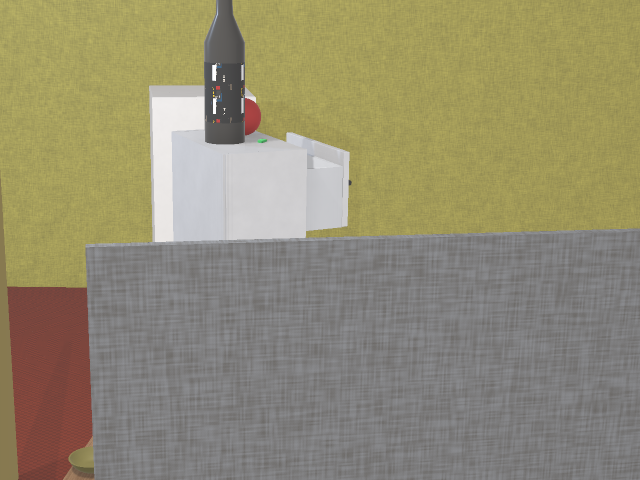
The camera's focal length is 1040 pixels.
Input: Of the two, the point at 333,232 and the point at 506,391, which is closest to the camera?
Output: the point at 506,391
Input: Assess if the point at 511,311 is at a larger distance from the camera than the point at 495,83. Answer yes or no.
Output: no
Input: Could you estimate how far the point at 87,460 is from the camera in feet? A rough figure will do.
Output: ~7 ft
